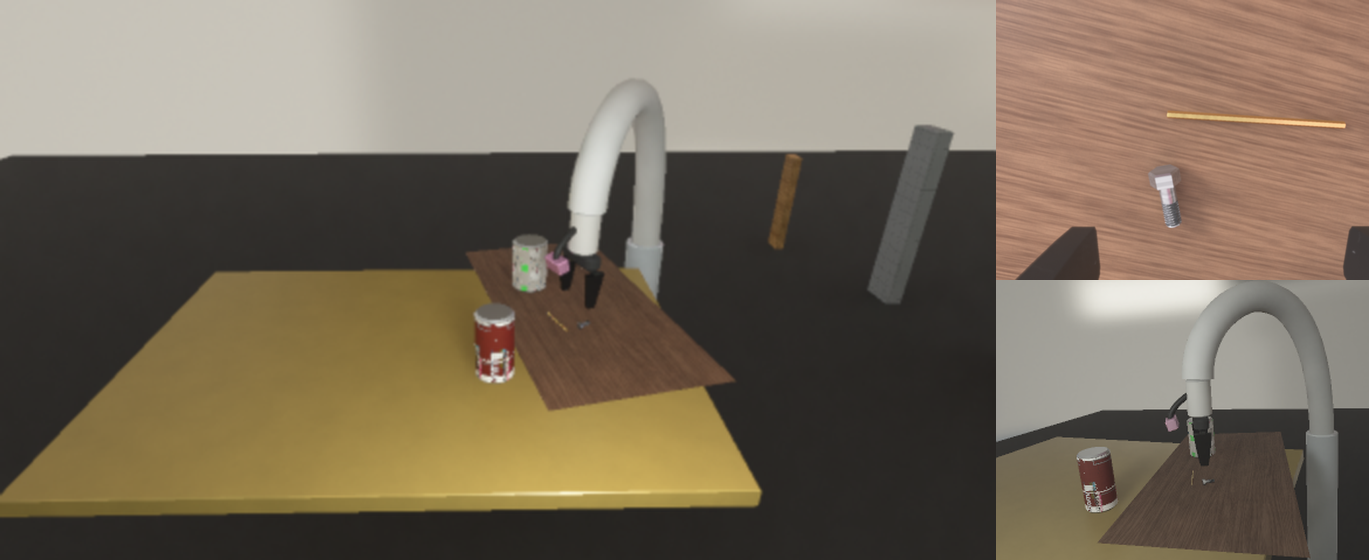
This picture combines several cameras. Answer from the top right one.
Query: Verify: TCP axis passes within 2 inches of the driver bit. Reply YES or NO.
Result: YES
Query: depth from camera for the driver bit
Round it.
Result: I'd estimate 5 inches.
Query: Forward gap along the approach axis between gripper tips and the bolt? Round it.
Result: It's 2 inches.
